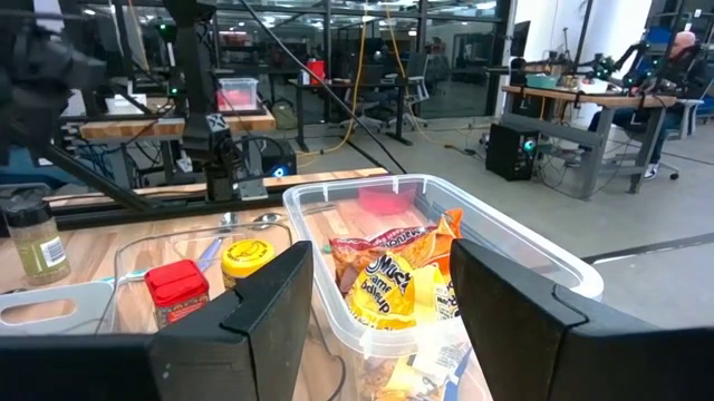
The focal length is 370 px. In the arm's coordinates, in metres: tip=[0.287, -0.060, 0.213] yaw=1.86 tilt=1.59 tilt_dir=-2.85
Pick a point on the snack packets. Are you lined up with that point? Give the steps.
Snack packets: pixel (389, 277)
Going straight down, the gripper lands: below the image
Gap right in the image ≈ 0.014 m
Gap up in the image ≈ 0.142 m
Image right, in the arm's axes = (cos(yaw), sin(yaw)) = (cos(1.86), sin(1.86)) = (-0.285, 0.958)
Image up, in the arm's axes = (-sin(yaw), cos(yaw)) = (-0.958, -0.285)
Move = gap right * image right + gap up * image up = 0.014 * (-0.285, 0.958) + 0.142 * (-0.958, -0.285) = (-0.140, -0.027) m
Target = tip + move = (0.287, -0.060) + (-0.140, -0.027) = (0.147, -0.087) m
Length of the move = sqrt((-0.140)^2 + (-0.027)^2) = 0.143 m
Lined up (within 0.02 m)? 0.143 >= 0.02, so no
